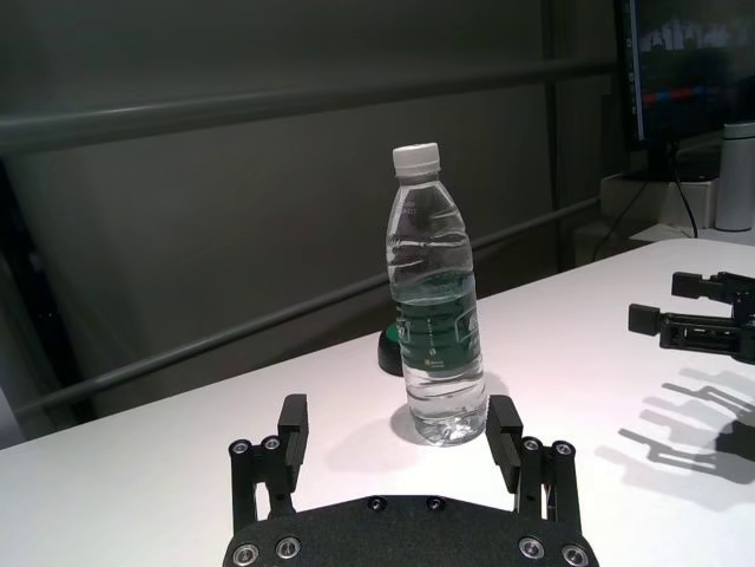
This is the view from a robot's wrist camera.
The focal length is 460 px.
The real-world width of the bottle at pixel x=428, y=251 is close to 2.3 in.
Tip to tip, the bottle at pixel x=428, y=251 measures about 8.8 in.
